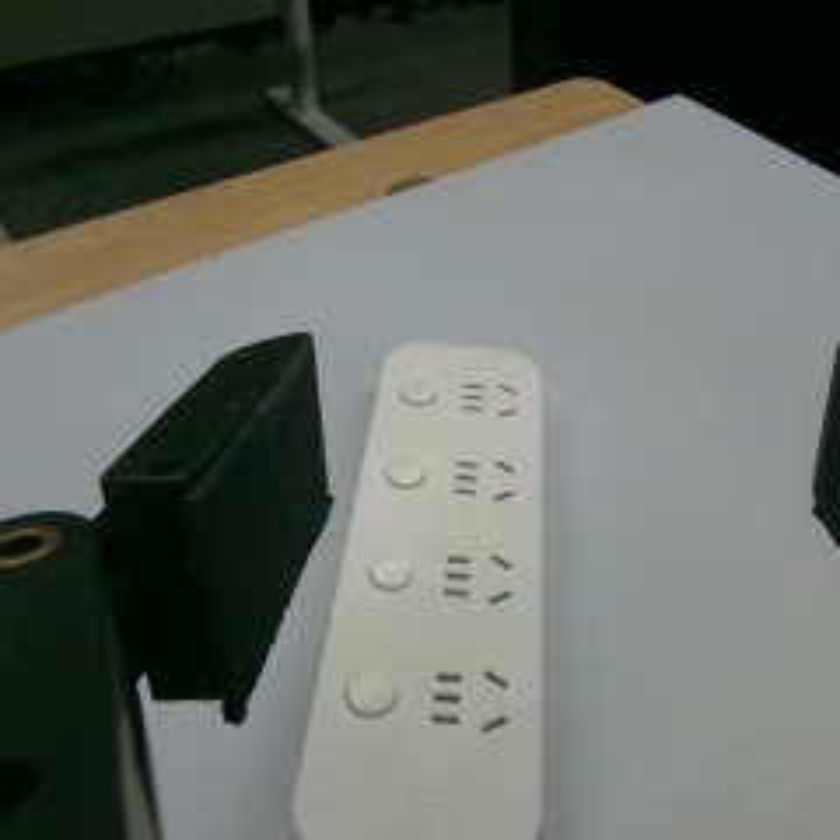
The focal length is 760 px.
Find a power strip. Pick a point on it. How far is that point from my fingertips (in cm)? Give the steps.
Where the fingertips would meet: pixel (551, 387), depth: about 10.8 cm
Power strip: pixel (421, 757), depth: about 21.4 cm
Ahead = object depth - fingertip depth = 21.4 - 10.8 = 10.6 cm
Right of the fingertips: about -3.2 cm
Down from the fingertips: about 10.0 cm
Straight-line distance = sqrt(ahead^2 + right^2 + down^2) = sqrt(10.6^2 + (-3.2)^2 + 10.0^2) = 14.9 cm
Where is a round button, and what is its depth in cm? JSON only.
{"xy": [372, 687], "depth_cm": 22.4}
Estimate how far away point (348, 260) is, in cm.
42.3
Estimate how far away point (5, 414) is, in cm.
32.3
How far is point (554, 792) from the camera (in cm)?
23.9
